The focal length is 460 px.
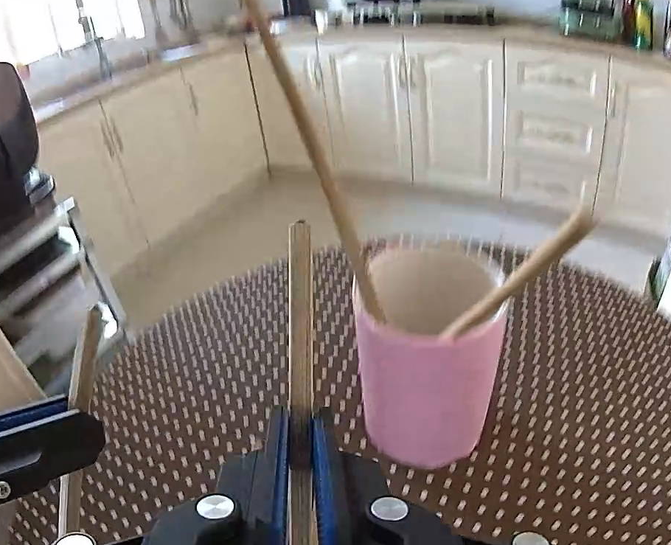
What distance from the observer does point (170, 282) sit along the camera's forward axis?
1689mm

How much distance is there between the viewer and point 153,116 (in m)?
1.652

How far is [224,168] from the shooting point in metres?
2.091

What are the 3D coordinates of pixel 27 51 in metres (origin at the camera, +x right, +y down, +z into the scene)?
(-1.418, -1.098, 1.623)

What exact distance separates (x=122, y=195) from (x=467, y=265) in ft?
5.400

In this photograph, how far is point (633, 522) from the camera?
0.653 ft

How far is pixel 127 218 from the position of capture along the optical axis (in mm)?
1646

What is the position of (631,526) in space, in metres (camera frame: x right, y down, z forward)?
(0.181, 0.143, 0.197)

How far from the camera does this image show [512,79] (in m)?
1.543

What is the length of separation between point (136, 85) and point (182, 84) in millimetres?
244

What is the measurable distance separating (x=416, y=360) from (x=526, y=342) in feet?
0.548

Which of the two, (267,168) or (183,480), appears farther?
(267,168)

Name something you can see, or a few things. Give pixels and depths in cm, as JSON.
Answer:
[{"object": "table", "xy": [631, 454], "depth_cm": 23.7}]

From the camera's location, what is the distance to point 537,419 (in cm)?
27.5

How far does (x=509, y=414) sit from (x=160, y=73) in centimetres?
181.2

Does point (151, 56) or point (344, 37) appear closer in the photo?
point (344, 37)

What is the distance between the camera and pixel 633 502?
0.210 m

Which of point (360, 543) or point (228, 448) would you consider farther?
point (228, 448)
